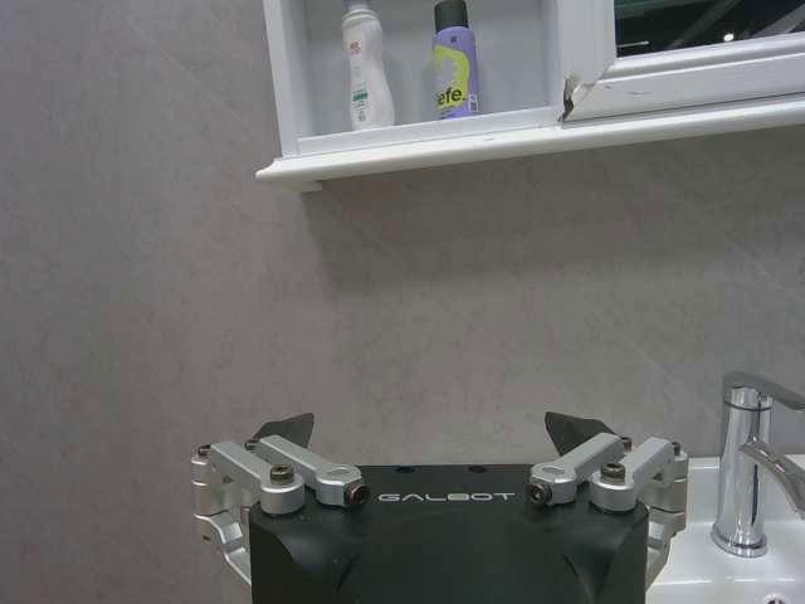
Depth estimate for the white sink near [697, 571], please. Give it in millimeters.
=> I'd estimate 503 millimetres.
